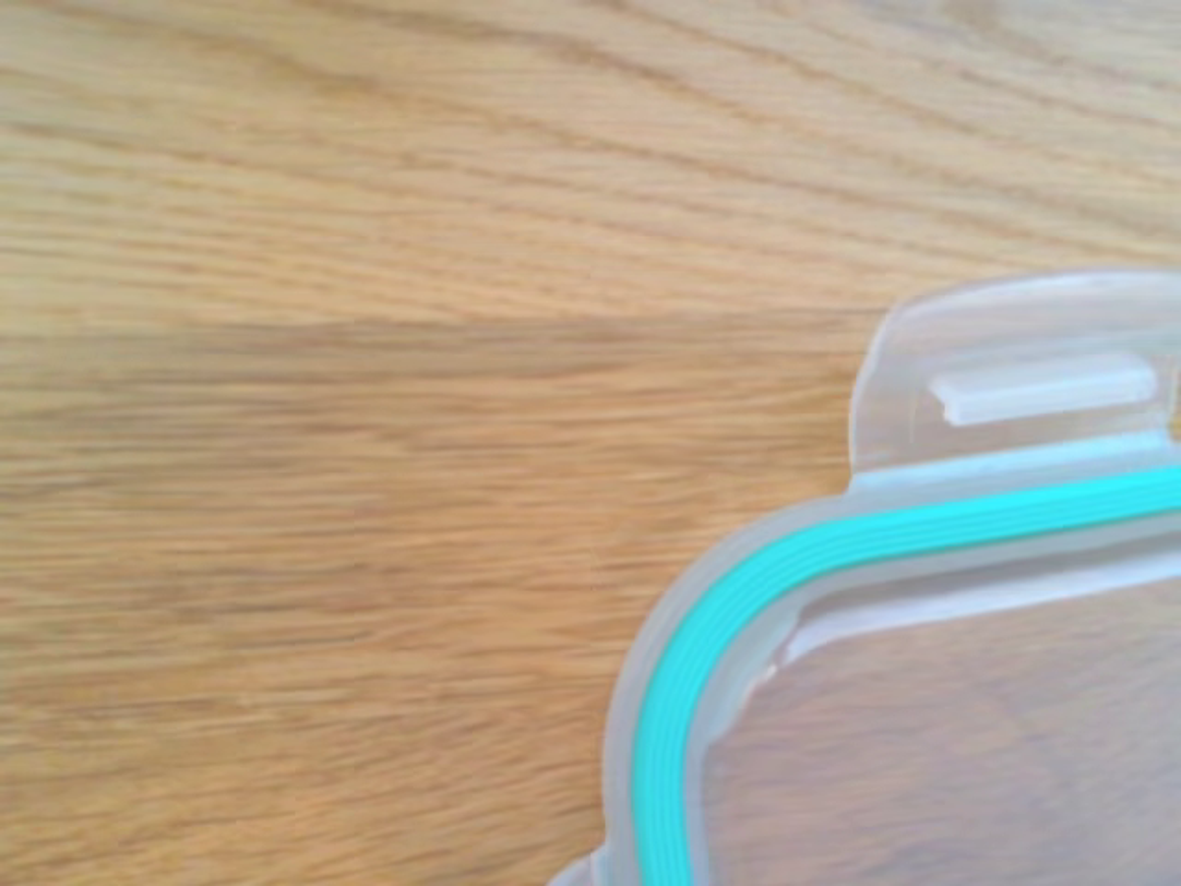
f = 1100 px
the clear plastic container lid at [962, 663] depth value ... 16 centimetres.
